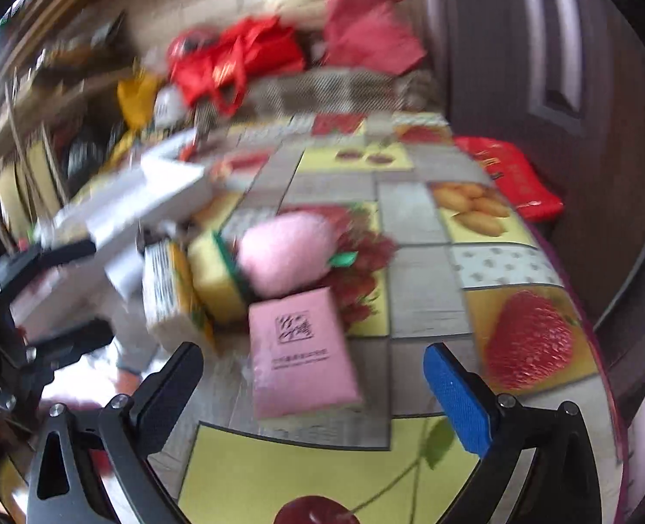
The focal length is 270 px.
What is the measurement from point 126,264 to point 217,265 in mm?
132

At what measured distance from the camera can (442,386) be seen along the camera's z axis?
3.52 inches

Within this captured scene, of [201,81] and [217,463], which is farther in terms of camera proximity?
[201,81]

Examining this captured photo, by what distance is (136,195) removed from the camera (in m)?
0.374

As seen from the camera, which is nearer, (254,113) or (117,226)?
(117,226)

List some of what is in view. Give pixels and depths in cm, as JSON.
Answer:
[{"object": "fruit-print tablecloth", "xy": [316, 472], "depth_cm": 10.0}, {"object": "pink plush", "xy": [286, 251], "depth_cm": 16.6}, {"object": "pink tissue pack", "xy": [299, 351], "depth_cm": 12.4}, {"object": "red packet", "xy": [511, 178], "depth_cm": 48.1}]

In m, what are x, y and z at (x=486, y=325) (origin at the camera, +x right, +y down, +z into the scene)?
(0.107, 0.041, 0.148)

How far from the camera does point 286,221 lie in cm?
18.6

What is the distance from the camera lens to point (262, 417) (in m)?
0.103

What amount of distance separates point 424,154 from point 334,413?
37.5 cm

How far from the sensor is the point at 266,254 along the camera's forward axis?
0.165 metres

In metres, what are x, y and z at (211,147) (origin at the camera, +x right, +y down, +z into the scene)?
(-0.241, -0.253, 0.513)

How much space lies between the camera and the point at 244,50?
1.746 feet

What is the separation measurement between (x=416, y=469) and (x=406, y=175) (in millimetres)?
305

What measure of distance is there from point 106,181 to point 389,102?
754 mm

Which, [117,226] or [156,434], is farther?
[117,226]

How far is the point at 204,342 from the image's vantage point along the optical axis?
0.139 metres

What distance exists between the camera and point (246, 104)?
0.654 m
